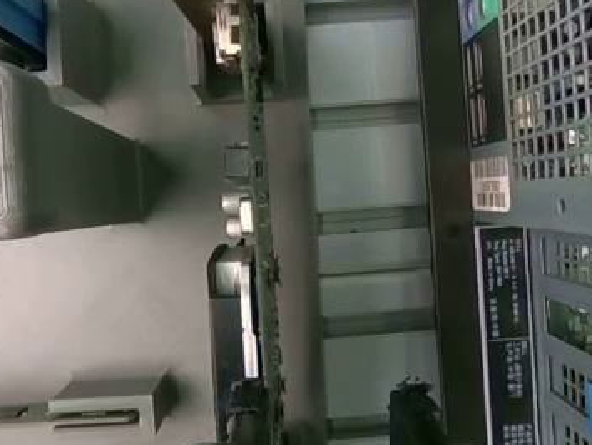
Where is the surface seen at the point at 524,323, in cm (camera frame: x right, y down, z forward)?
(8.1, 3.6, 23.5)

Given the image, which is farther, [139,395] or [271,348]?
[139,395]

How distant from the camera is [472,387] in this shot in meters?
0.24

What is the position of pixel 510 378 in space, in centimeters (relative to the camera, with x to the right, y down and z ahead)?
(7.7, 5.6, 23.7)

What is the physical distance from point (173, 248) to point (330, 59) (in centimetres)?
9.3

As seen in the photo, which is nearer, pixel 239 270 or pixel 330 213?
pixel 239 270

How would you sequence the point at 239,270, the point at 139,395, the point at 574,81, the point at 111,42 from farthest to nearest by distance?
the point at 111,42
the point at 139,395
the point at 239,270
the point at 574,81

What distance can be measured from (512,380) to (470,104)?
0.327 ft

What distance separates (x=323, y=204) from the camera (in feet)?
0.83

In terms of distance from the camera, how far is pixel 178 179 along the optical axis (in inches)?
9.67

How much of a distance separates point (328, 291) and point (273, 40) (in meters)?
0.10

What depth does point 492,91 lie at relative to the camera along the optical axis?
0.678 ft

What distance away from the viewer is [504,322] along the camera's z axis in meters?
0.24

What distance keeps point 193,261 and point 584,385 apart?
13.9 centimetres

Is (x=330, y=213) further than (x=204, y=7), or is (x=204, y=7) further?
(x=330, y=213)

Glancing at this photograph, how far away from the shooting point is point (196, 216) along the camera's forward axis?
0.808 ft

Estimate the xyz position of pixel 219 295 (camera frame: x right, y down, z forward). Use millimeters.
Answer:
(-20, 19, 173)

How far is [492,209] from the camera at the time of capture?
215mm

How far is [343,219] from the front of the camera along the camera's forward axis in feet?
0.83

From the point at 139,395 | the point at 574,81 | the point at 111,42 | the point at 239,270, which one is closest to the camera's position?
the point at 574,81

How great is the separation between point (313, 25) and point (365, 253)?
89 mm

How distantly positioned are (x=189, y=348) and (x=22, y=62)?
116mm

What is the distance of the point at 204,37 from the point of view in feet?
0.64
